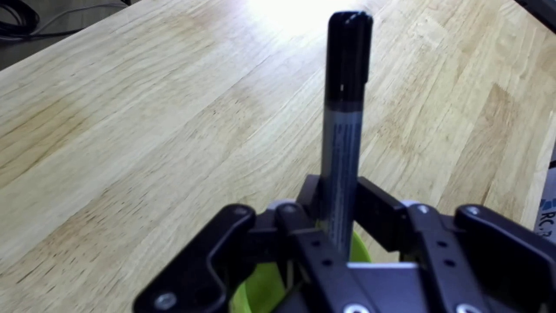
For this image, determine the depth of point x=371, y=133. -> In camera coordinates, point x=371, y=133 has a depth of 36.9 cm.
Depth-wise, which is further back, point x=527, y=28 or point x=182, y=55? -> Comparing point x=527, y=28 with point x=182, y=55, the object at greater depth is point x=527, y=28.
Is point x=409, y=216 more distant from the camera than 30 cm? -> no
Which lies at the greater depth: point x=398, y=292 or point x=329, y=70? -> For point x=398, y=292 versus point x=329, y=70, the deeper object is point x=329, y=70.
